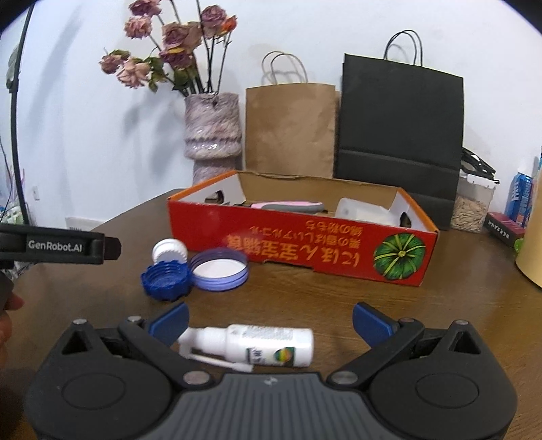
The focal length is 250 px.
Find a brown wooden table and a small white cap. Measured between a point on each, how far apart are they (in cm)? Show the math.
Brown wooden table: pixel (305, 298), depth: about 25.0 cm
Small white cap: pixel (169, 251), depth: about 26.4 cm
Offset in the image plane: about 15.5 cm
Depth offset = 26.4 - 25.0 = 1.4 cm
Distance = sqrt(offset in the image plane^2 + depth offset^2) = sqrt(15.5^2 + 1.4^2) = 15.6 cm
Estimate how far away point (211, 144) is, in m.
0.498
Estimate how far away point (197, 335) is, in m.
0.178
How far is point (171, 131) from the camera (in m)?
0.637
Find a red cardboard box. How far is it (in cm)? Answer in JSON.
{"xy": [298, 246], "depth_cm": 28.3}
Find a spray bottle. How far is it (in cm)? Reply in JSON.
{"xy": [261, 345], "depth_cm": 16.5}
